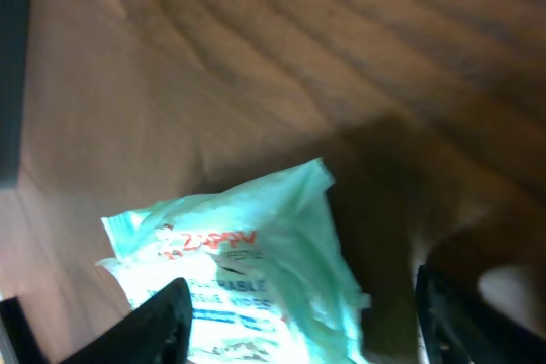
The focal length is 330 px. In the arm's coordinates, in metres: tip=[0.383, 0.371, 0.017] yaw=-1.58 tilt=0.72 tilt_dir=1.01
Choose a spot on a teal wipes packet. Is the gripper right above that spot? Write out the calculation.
Teal wipes packet: pixel (244, 239)
Spot straight below the gripper: (293, 301)
Gap right in the image ≈ -0.007 m
Gap up in the image ≈ 0.020 m
Image right, in the arm's axes = (cos(yaw), sin(yaw)) = (cos(-1.58), sin(-1.58)) = (-0.009, -1.000)
Image up, in the arm's axes = (-sin(yaw), cos(yaw)) = (1.000, -0.009)
Move = gap right × image right + gap up × image up = -0.007 × (-0.009, -1.000) + 0.020 × (1.000, -0.009) = (0.020, 0.007) m
New position = tip + move = (0.383, 0.371) + (0.020, 0.007) = (0.403, 0.378) m
Length of the move = √(0.020² + 0.007²) = 0.021 m
Lined up (within 0.02 m)? 0.021 ≥ 0.02, so no
